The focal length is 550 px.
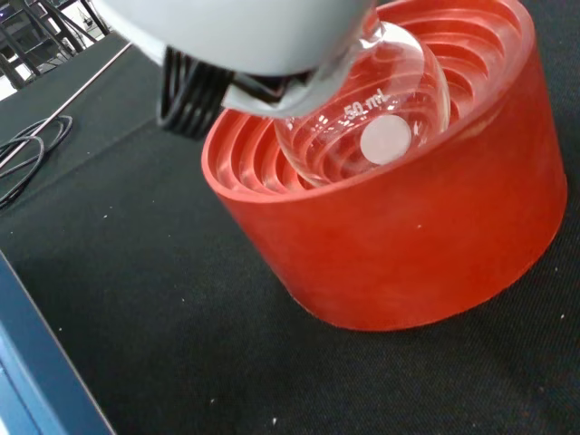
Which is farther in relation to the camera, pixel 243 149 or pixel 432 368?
pixel 243 149

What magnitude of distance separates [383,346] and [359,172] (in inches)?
1.81

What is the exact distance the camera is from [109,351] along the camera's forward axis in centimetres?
19.6

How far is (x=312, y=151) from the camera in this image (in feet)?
0.478

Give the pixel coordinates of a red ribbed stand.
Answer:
[426,227]

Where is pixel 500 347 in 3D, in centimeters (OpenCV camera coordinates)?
(4.9, 3.0, 13.0)

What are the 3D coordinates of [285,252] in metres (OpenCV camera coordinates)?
(-0.002, 0.009, 0.141)

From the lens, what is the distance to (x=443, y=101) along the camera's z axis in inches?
5.58

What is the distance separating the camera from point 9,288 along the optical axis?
0.507ft

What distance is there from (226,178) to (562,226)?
0.299 feet

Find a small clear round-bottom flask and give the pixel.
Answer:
(381, 108)

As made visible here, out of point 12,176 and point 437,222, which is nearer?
point 437,222

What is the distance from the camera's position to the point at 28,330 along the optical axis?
0.136 meters

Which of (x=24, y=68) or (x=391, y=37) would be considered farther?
(x=24, y=68)

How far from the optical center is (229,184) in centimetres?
15.0

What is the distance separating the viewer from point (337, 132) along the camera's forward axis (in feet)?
0.465

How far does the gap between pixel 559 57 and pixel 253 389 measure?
0.160m

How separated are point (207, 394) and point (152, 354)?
0.107 ft

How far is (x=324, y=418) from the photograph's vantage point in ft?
0.451
